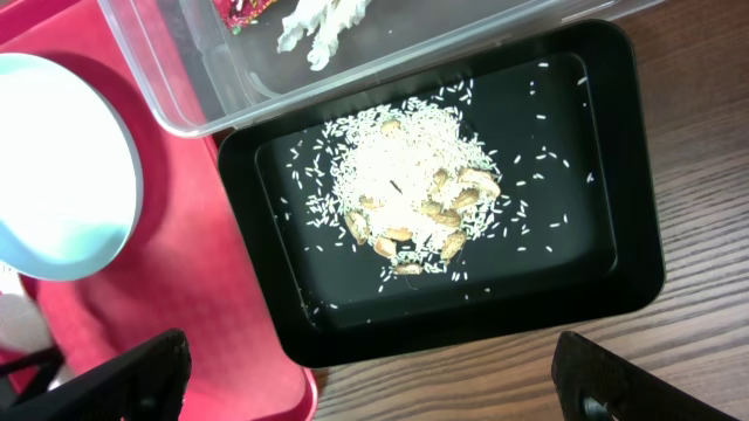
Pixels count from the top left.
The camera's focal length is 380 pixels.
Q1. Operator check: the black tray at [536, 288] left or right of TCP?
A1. right

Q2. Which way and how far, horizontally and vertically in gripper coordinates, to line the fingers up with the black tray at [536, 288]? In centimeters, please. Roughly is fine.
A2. 13 centimeters right, 10 centimeters down

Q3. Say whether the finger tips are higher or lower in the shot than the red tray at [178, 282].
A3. lower

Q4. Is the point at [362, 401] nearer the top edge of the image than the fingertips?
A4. no

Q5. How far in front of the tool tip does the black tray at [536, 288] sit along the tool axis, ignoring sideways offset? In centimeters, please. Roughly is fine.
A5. approx. 17 centimeters

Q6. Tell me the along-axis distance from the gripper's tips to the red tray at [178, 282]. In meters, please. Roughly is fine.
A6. approx. 0.20 meters

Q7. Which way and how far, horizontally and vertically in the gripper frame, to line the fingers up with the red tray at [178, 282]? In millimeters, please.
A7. 170 millimeters left, 124 millimeters down

